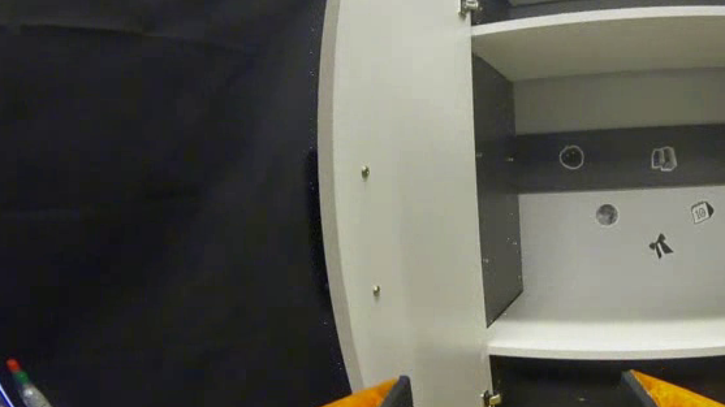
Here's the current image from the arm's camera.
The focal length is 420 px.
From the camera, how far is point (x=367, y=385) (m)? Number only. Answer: 0.290
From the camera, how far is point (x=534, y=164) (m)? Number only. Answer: 0.694
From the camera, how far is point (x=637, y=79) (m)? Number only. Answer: 0.573
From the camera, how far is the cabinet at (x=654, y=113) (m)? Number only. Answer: 0.564
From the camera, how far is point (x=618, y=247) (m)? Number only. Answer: 0.623
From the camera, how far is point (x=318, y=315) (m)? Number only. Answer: 1.119
